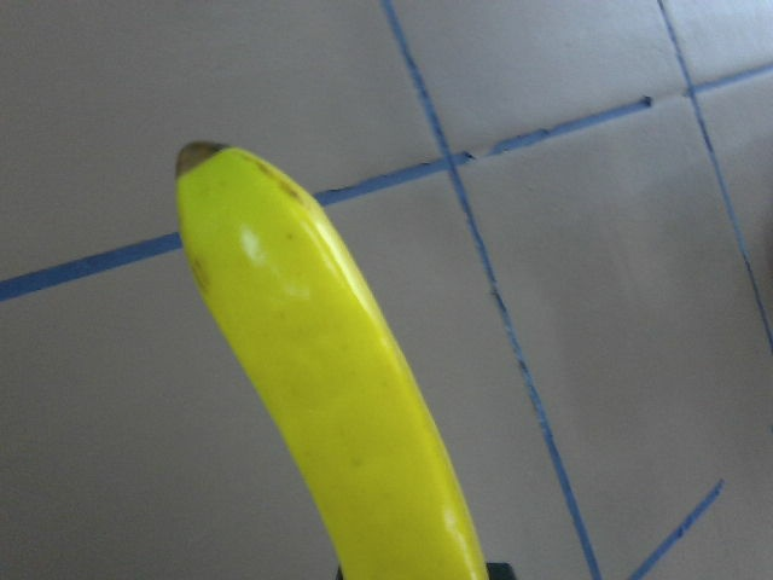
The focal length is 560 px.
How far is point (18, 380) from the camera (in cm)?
28.8
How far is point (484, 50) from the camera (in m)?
0.490
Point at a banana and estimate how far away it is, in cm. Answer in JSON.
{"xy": [283, 286], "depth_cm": 13.3}
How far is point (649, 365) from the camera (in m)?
0.555
